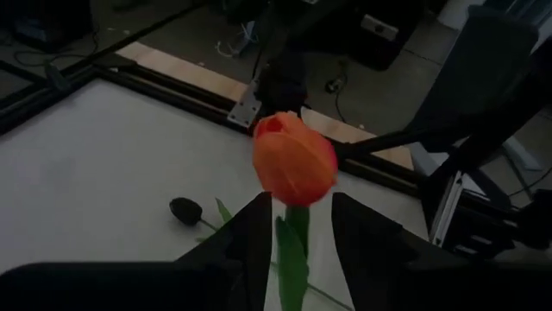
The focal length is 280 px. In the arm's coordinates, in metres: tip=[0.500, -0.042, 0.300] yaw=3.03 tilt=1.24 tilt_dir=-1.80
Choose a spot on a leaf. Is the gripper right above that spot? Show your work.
Leaf: at (296, 264)
Going straight down, the gripper lands at: (303, 207)
Error right in the image ≈ 0.007 m (as if seen from straight overhead; perspective puts the point's pixel left of the landing spot)
Error up in the image ≈ -0.007 m
Image right, in the arm's axes = (cos(yaw), sin(yaw)) = (cos(3.03), sin(3.03)) = (-0.994, 0.111)
Image up, in the arm's axes = (-sin(yaw), cos(yaw)) = (-0.111, -0.994)
Move = error right · image right + error up · image up = 0.007 · (-0.994, 0.111) + (-0.007) · (-0.111, -0.994) = (-0.006, 0.008) m
Target = tip + move = (0.500, -0.042) + (-0.006, 0.008) = (0.494, -0.034) m
Length of the move = √((-0.006)² + 0.008²) = 0.010 m
Lined up (within 0.02 m)? 0.010 < 0.02, so yes
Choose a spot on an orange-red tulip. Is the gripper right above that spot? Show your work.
Orange-red tulip: at (294, 154)
Going straight down, the gripper lands at: (303, 207)
Error right in the image ≈ -0.010 m
Error up in the image ≈ 0.007 m
Image right, in the arm's axes = (cos(yaw), sin(yaw)) = (cos(3.03), sin(3.03)) = (-0.994, 0.111)
Image up, in the arm's axes = (-sin(yaw), cos(yaw)) = (-0.111, -0.994)
Move = error right · image right + error up · image up = -0.010 · (-0.994, 0.111) + 0.007 · (-0.111, -0.994) = (0.009, -0.008) m
Target = tip + move = (0.500, -0.042) + (0.009, -0.008) = (0.509, -0.050) m
Length of the move = √(0.009² + (-0.008)²) = 0.012 m
Lined up (within 0.02 m)? 0.012 < 0.02, so yes
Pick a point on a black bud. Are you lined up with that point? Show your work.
Black bud: at (186, 210)
Going straight down, the gripper lands at: (303, 207)
Error right in the image ≈ -0.063 m
Error up in the image ≈ 0.176 m
Image right, in the arm's axes = (cos(yaw), sin(yaw)) = (cos(3.03), sin(3.03)) = (-0.994, 0.111)
Image up, in the arm's axes = (-sin(yaw), cos(yaw)) = (-0.111, -0.994)
Move = error right · image right + error up · image up = -0.063 · (-0.994, 0.111) + 0.176 · (-0.111, -0.994) = (0.043, -0.182) m
Target = tip + move = (0.500, -0.042) + (0.043, -0.182) = (0.543, -0.224) m
Length of the move = √(0.043² + (-0.182)²) = 0.187 m
Lined up (within 0.02 m)? 0.187 ≥ 0.02, so no
